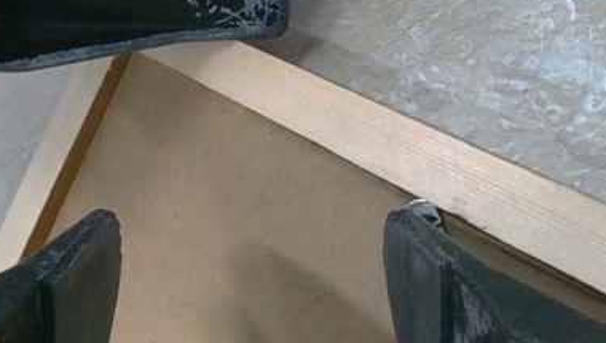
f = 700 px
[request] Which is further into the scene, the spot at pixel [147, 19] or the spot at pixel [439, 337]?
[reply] the spot at pixel [147, 19]
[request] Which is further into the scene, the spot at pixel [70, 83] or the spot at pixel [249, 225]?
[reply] the spot at pixel [70, 83]
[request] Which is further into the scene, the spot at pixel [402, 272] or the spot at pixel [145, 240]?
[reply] the spot at pixel [145, 240]
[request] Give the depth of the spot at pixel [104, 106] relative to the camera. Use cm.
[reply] 21.6 centimeters
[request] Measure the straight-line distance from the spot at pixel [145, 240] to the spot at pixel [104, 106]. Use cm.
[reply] 4.7 centimeters
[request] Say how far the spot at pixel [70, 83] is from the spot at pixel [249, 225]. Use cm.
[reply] 8.7 centimeters
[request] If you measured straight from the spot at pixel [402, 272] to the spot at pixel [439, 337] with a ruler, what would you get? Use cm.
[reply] 2.7 centimeters
